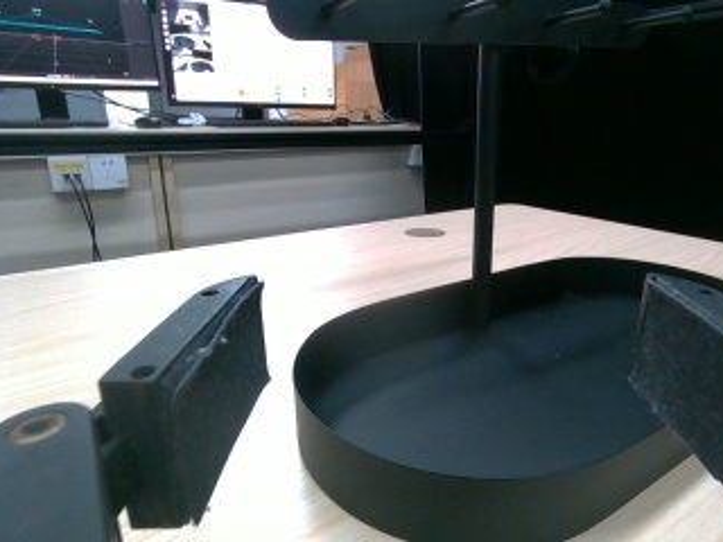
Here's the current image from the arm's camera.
far object the surface at (703, 488) vs the surface at (166, 299):
the surface at (166, 299)
line length the surface at (177, 204) to the surface at (333, 240):
104.7 centimeters
the surface at (145, 321) distance from lens:
35.3 centimeters
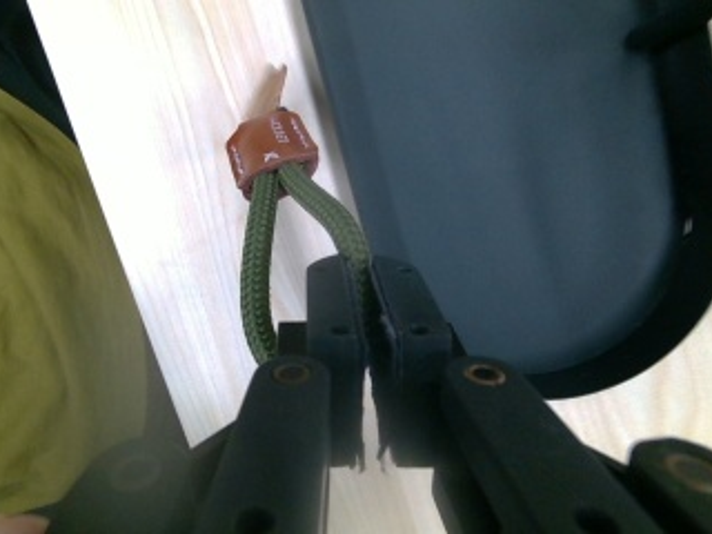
far object the surface at (499, 36) vs the surface at (78, 239):
the surface at (78, 239)
line length the surface at (459, 268) to the surface at (348, 99):
10.1 centimeters
the surface at (12, 32) distance from lens:
31.8 centimeters
